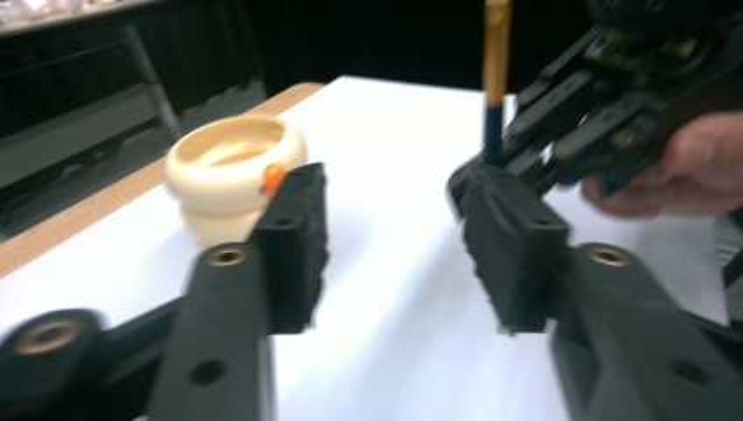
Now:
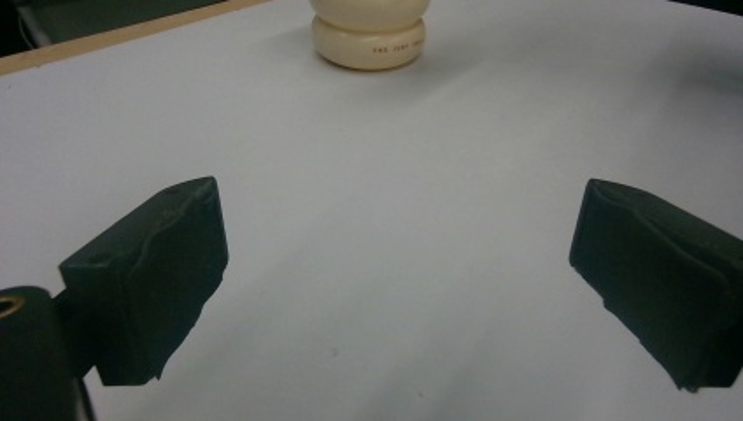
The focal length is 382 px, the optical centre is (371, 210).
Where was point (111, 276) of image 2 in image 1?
on the gripper
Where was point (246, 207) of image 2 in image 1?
out of view
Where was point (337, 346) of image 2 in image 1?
out of view
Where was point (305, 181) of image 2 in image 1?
out of view
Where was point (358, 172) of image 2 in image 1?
out of view
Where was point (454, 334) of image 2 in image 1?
out of view
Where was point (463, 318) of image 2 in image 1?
out of view
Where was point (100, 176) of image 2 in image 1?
out of view
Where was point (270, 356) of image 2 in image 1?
out of view
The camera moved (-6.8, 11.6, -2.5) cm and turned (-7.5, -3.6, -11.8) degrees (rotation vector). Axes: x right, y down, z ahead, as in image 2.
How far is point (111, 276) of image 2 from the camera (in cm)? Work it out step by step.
Same point in image 1: it moves with the camera, so can't triangulate
Depth by eye ≈ 6.0 cm
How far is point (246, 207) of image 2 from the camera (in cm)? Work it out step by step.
Same point in image 1: out of view, so can't triangulate
Depth by eye ≈ 21.2 cm
